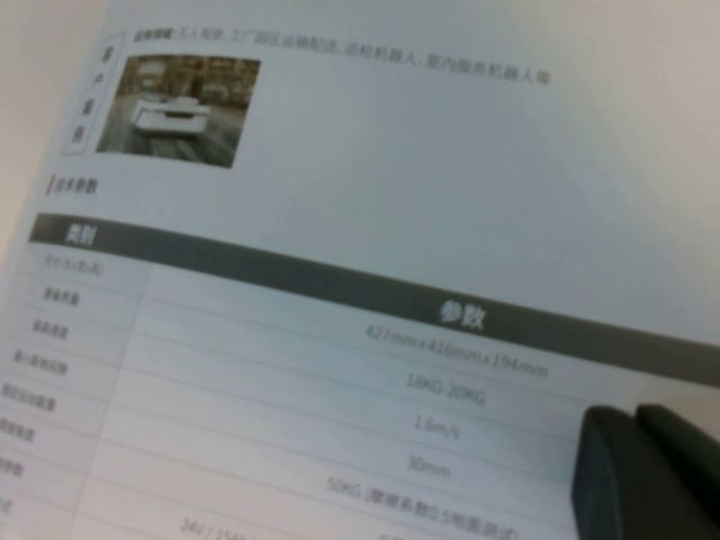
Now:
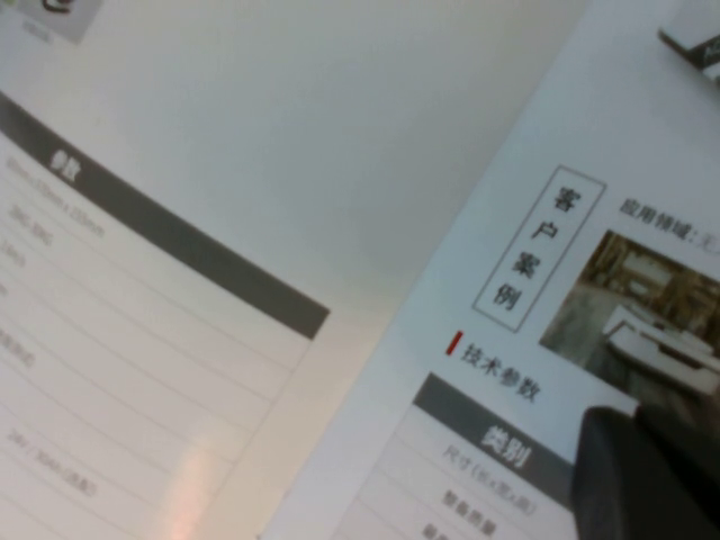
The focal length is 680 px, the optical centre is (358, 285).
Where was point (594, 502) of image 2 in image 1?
on the gripper
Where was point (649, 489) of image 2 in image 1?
on the gripper
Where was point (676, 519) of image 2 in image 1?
on the gripper
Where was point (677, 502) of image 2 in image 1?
on the gripper
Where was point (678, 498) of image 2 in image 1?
on the gripper
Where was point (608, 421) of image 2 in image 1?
on the gripper
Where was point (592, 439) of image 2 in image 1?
on the gripper
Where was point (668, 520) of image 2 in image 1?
on the gripper
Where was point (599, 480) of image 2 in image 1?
on the gripper
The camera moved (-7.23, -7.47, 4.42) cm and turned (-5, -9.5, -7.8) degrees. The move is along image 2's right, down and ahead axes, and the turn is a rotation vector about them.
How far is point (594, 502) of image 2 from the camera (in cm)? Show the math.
Match in image 1: it moves with the camera, so can't triangulate
Depth ≈ 10.7 cm
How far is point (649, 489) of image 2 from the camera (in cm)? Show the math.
Match in image 1: it moves with the camera, so can't triangulate
Depth ≈ 9.1 cm
